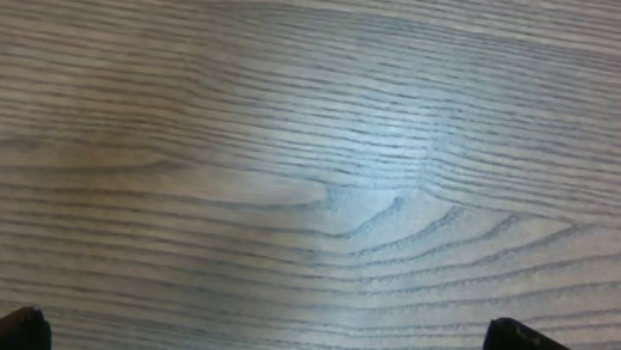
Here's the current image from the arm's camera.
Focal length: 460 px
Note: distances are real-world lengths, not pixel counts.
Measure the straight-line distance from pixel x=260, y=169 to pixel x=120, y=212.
74 mm
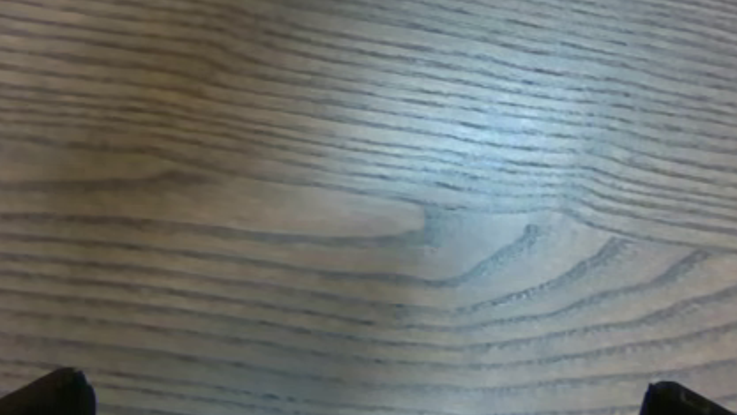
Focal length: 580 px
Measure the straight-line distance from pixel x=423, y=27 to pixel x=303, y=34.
39 mm
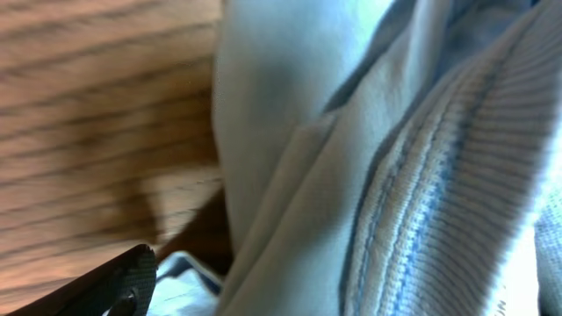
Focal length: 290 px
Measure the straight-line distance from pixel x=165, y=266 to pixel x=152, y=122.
53 mm
